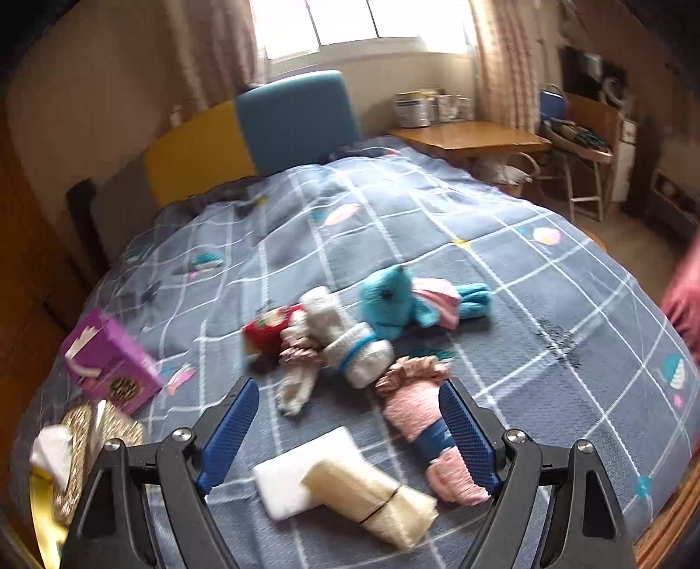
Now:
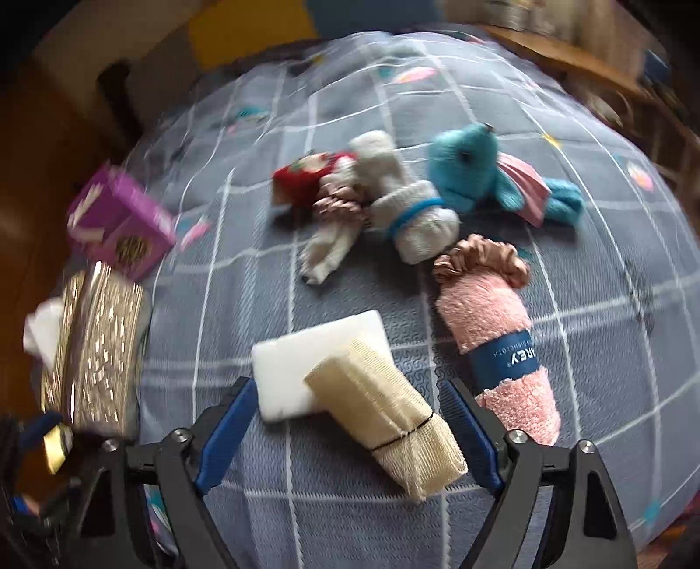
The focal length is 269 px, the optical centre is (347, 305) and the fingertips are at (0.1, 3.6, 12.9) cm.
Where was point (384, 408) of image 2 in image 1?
[363, 488]
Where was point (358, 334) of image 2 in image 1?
[334, 445]
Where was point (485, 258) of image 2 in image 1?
[413, 372]
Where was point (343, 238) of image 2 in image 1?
[307, 378]
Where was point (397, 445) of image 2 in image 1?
[380, 513]
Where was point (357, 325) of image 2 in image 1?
[331, 439]
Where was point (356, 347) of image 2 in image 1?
[334, 453]
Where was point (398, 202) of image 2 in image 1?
[343, 346]
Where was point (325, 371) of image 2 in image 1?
[314, 473]
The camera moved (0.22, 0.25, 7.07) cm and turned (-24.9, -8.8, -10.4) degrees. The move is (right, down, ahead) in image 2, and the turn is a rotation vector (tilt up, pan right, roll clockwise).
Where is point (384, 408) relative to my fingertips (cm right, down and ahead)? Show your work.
Same point in image 1: (363, 488)
Lens distortion: too large to triangulate
Depth ≈ 13.2 cm
Right of the camera ≈ 1.9 cm
Down from the camera ≈ 5.4 cm
From the fingertips = (right, down, depth) - fingertips = (1.9, 5.4, 13.2) - (0.1, 3.6, 12.9) = (1.8, 1.8, 0.3) cm
Is that point where the fingertips would close? maybe
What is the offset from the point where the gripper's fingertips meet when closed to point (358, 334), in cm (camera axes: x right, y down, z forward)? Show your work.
Same point in image 1: (334, 445)
Lens distortion: too large to triangulate
Depth ≈ 17.5 cm
Right of the camera = (x - centre x) · depth / focal length = (358 - 347) · 17.5 / 269 = 0.7 cm
Down from the camera = (y - centre y) · depth / focal length = (334 - 305) · 17.5 / 269 = 1.9 cm
From the fingertips = (right, down, depth) - fingertips = (0.7, 1.9, 17.5) - (0.1, 3.6, 12.9) = (0.6, -1.7, 4.6) cm
Is that point where the fingertips would close? no
